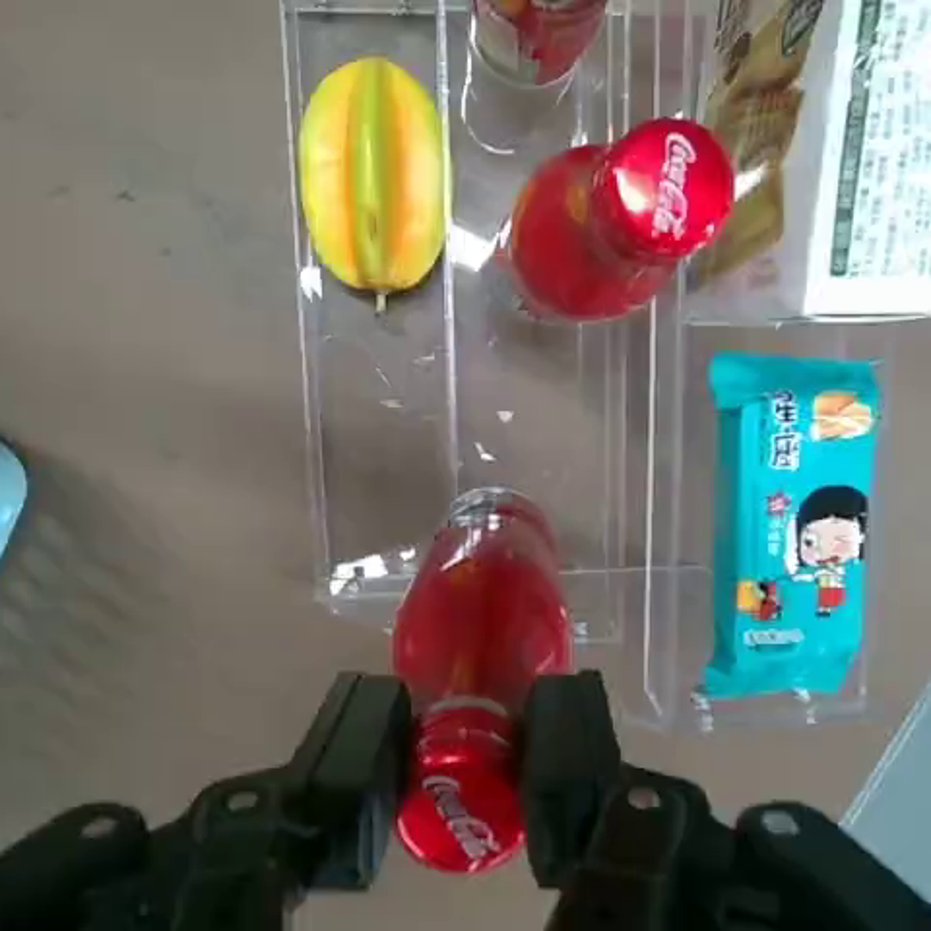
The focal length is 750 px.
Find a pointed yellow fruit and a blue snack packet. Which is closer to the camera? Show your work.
Pointed yellow fruit: at (373, 171), depth ≈ 33.0 cm
Blue snack packet: at (784, 522), depth ≈ 24.7 cm
Depths: 24.7 < 33.0
Closer to the camera: blue snack packet
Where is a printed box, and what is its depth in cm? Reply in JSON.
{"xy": [842, 156], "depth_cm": 16.8}
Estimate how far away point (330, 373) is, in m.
0.41
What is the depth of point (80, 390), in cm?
39.5
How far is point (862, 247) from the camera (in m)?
0.17
